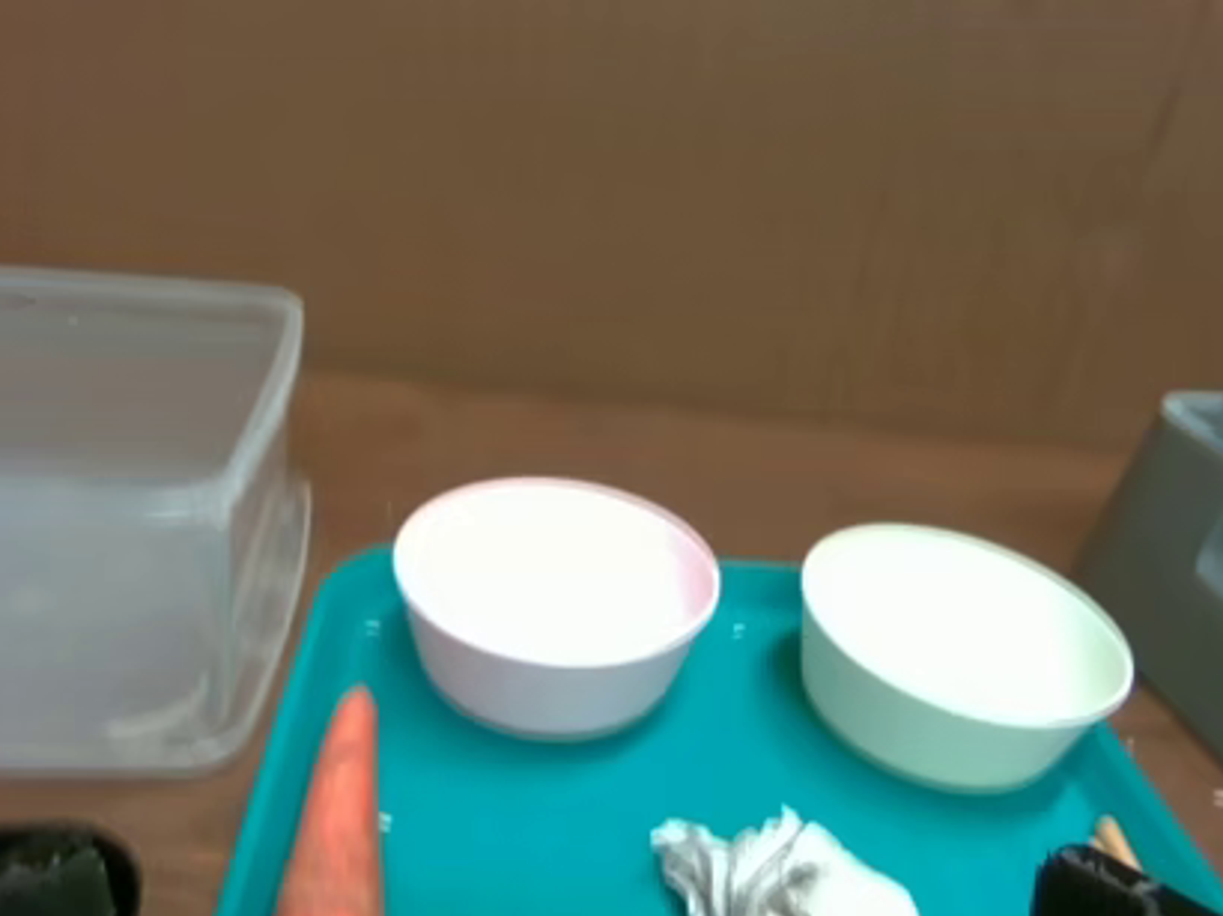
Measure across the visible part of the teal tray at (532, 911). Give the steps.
True size ≈ 30.2 cm
Edge pixels: (249, 811), (1167, 811)
Size in the image = 1167 - 249 = 918 px
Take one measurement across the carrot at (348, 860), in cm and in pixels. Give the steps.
True size ≈ 2.4 cm
Edge pixels: (290, 860), (380, 860)
Size in the image = 380 - 290 = 90 px
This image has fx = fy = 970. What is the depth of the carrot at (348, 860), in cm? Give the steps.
Depth = focal length × true size / size in the image = 970 × 2.4 / 90 = 25.9 cm
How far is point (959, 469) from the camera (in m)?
0.591
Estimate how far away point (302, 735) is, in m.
0.318
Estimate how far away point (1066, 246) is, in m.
0.570
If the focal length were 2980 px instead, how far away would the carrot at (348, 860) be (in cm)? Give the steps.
Depth = focal length × true size / size in the image = 2980 × 2.4 / 90 = 79.5 cm
